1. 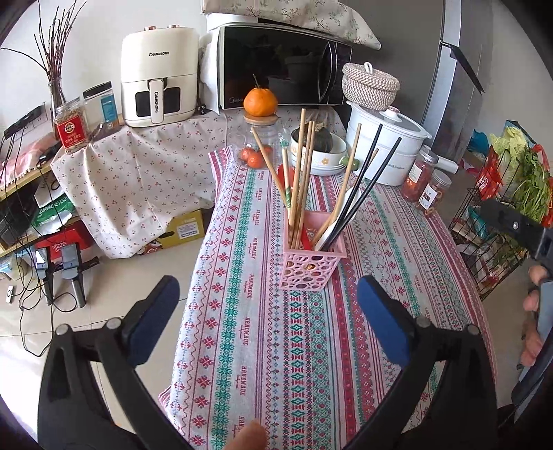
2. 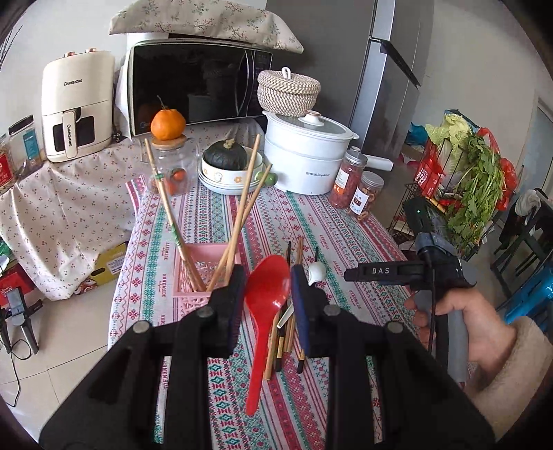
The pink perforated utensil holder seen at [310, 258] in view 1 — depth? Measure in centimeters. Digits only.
24.6
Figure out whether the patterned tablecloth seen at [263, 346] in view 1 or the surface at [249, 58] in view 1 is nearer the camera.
patterned tablecloth seen at [263, 346] in view 1
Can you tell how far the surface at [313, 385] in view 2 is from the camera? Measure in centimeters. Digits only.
20.7
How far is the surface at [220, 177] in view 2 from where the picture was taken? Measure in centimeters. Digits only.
45.1
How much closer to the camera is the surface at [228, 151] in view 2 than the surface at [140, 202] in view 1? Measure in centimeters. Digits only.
11.4
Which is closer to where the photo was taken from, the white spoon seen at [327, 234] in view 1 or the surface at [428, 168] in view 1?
white spoon seen at [327, 234] in view 1
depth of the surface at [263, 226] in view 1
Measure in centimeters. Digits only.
38.4
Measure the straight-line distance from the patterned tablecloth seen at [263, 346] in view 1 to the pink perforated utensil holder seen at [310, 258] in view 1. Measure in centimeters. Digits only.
13.1
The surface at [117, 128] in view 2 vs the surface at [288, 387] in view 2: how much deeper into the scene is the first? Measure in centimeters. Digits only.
26.0
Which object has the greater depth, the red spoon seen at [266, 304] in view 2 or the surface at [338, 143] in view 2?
surface at [338, 143] in view 2
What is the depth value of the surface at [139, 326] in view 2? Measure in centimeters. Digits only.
6.3
